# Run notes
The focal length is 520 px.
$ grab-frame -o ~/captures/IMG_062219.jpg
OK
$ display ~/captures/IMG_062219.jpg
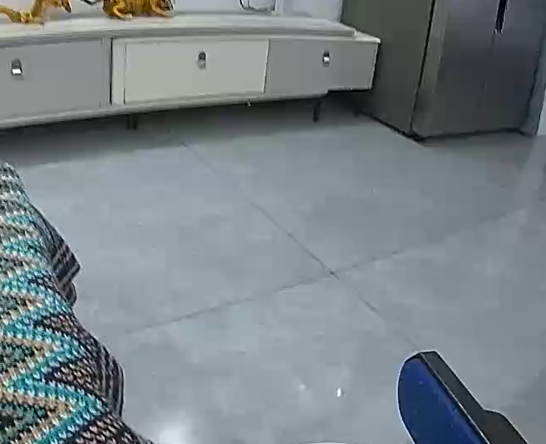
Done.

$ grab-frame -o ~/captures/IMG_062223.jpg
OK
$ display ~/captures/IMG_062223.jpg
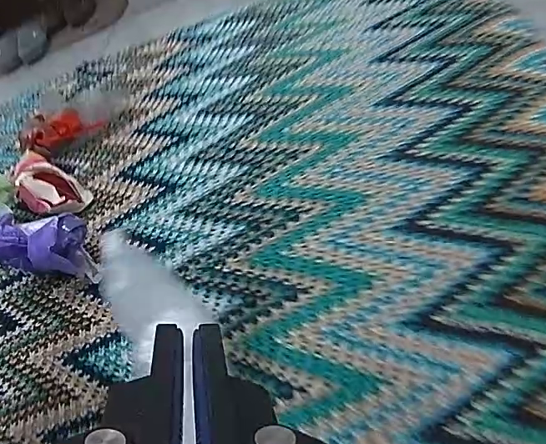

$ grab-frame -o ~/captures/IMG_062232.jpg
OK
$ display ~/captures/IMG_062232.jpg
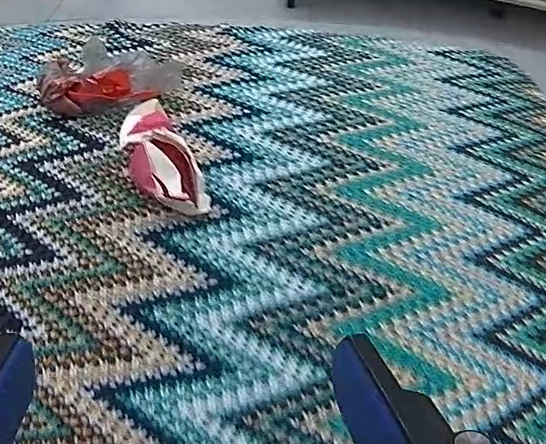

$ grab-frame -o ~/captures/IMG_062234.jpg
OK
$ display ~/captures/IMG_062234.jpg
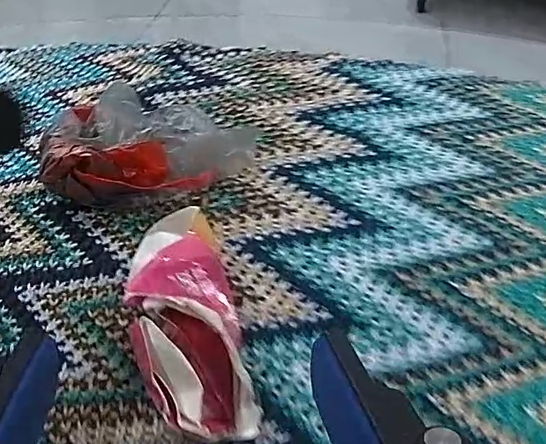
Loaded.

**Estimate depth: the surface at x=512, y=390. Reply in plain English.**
Roughly 0.5 feet.

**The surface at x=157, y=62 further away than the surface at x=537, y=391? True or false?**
true

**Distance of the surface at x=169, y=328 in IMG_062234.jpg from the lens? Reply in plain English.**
About 0.4 feet.

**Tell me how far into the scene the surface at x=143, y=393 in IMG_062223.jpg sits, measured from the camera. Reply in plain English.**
It's roughly 0.3 feet from the lens.

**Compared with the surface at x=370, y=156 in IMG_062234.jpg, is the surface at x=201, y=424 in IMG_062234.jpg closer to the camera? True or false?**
true

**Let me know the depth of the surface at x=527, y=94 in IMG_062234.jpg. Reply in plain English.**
About 0.8 feet from the camera.

